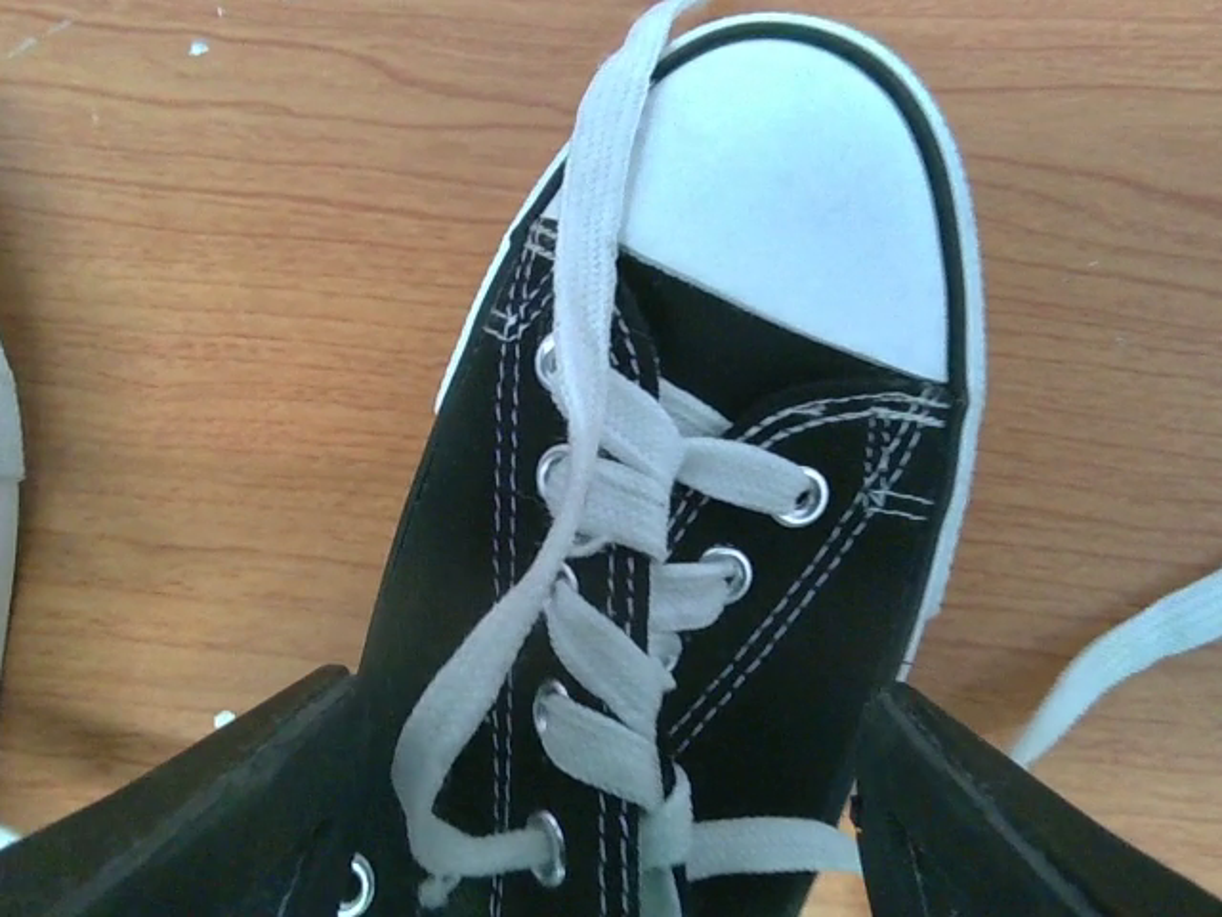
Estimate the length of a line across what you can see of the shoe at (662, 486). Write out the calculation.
Real size ≈ 8.3 cm
Edges: (438, 417), (946, 574)
Apparent size = √((946 - 438)² + (574 - 417)²) = 532 px
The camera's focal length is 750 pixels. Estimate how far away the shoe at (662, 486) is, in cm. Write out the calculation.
Depth = focal length · real size / apparent size = 750 · 8.3 / 532 = 11.7 cm
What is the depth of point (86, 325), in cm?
15.3
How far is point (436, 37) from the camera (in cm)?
15.9
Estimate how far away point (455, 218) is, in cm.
15.4
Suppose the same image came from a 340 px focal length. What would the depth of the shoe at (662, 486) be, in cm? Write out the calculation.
Depth = focal length · real size / apparent size = 340 · 8.3 / 532 = 5.3 cm
